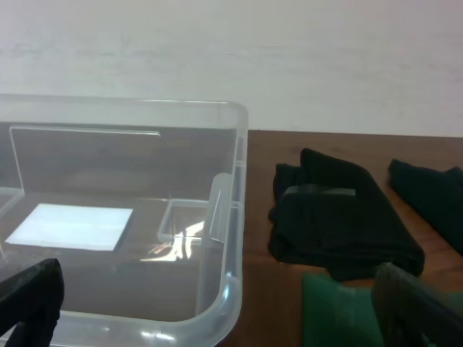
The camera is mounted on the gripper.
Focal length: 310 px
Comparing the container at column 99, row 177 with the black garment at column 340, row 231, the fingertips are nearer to the black garment.
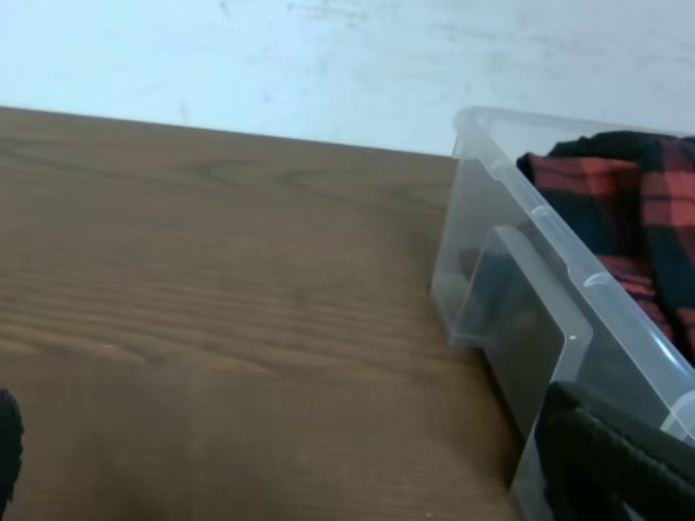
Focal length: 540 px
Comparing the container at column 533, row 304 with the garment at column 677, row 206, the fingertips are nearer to the container.
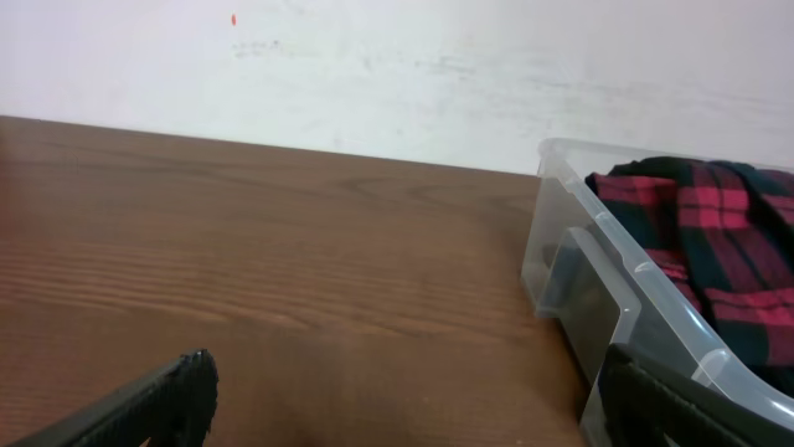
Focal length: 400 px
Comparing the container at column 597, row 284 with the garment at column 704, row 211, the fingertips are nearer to the container.
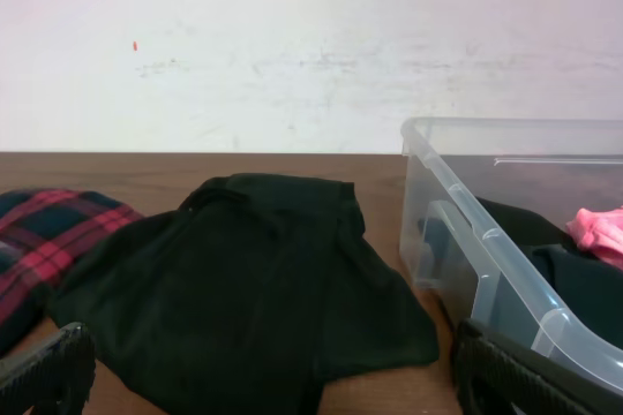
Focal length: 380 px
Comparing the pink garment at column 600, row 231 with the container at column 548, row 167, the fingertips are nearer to the pink garment.
